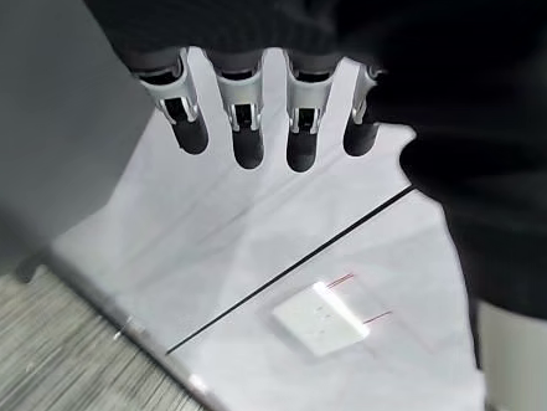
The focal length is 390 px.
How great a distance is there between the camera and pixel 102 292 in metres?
0.634

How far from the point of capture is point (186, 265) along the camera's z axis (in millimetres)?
504

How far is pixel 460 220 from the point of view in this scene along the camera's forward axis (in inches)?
2.76

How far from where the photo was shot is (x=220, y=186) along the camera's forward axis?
41.4cm

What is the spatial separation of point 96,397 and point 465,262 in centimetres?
64.8

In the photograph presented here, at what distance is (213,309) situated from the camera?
1.718 ft

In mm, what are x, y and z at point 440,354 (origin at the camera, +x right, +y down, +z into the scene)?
(170, 151, 386)

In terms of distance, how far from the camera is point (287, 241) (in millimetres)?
407

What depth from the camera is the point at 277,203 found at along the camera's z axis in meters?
0.389

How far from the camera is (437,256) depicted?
33.6cm

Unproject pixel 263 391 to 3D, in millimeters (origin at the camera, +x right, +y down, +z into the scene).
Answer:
(-14, 276, 569)

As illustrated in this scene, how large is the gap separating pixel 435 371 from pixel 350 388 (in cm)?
11.9

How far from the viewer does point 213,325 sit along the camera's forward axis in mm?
540

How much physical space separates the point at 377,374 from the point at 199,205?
0.283 meters

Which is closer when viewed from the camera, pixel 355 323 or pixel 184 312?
pixel 355 323

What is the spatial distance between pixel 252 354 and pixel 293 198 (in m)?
0.272

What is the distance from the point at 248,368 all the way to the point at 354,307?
22.8 centimetres

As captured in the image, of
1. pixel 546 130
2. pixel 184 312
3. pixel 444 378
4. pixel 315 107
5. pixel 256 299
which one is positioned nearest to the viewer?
pixel 546 130

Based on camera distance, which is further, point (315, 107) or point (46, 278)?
point (46, 278)

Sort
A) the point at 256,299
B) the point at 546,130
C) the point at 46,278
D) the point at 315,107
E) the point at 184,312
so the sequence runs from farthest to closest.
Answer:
the point at 46,278 → the point at 184,312 → the point at 256,299 → the point at 315,107 → the point at 546,130

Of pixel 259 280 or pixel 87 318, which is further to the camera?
pixel 87 318

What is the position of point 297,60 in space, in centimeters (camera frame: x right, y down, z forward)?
(0.7, -4.2, 11.5)
